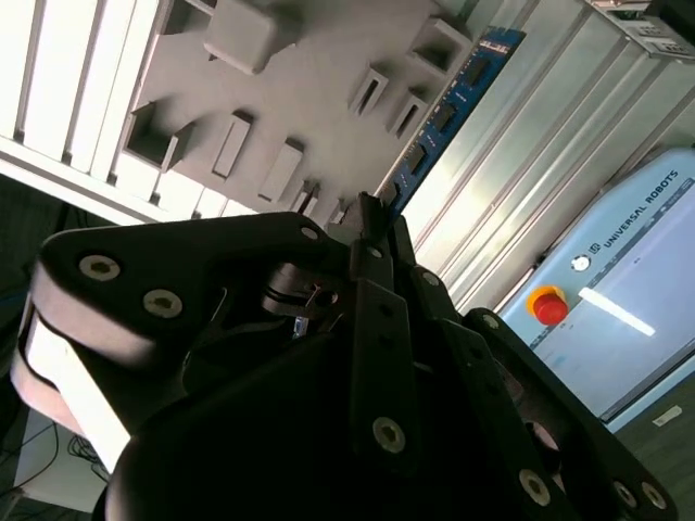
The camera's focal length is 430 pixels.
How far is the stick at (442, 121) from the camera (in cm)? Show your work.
Real size ≈ 6.2 cm
Opposite edges: (398, 185), (508, 28)
Size in pixels = sqrt((508 - 398)^2 + (185 - 28)^2) = 192 px
Distance from the camera = focal length * real size / size in pixels = 430 * 6.2 / 192 = 13.9 cm
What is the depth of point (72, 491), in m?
1.71
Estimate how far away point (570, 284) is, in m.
0.40
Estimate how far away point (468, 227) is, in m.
0.41
